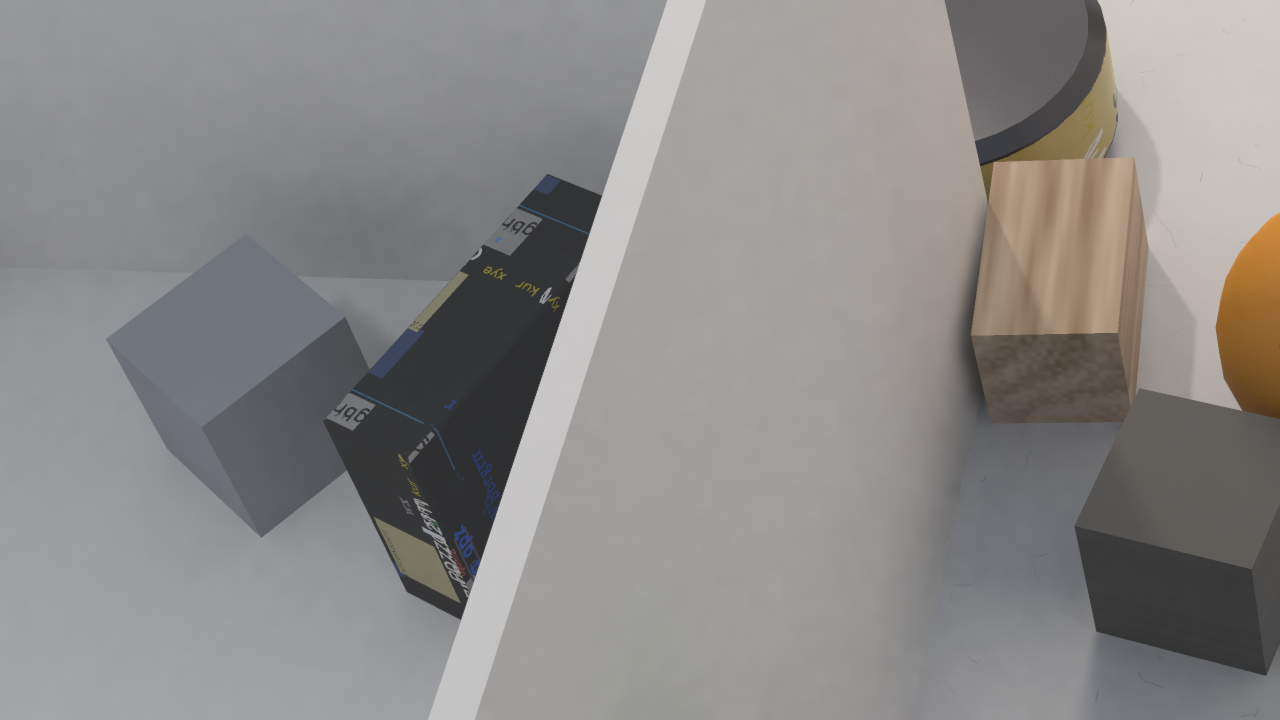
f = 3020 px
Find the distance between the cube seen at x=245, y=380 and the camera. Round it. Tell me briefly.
The depth of the cube seen at x=245, y=380 is 73 cm.
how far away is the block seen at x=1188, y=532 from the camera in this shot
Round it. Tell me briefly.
The camera is separated from the block seen at x=1188, y=532 by 65 cm.
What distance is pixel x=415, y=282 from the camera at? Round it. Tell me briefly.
The camera is separated from pixel x=415, y=282 by 81 cm.
